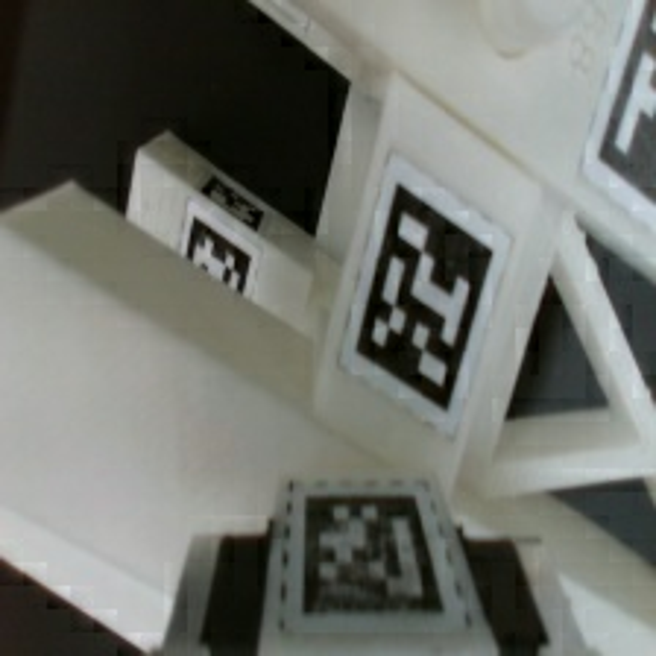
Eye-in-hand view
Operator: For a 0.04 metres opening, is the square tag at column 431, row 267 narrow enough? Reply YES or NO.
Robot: YES
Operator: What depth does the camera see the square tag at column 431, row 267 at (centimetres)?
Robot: Close to 8.7 centimetres.
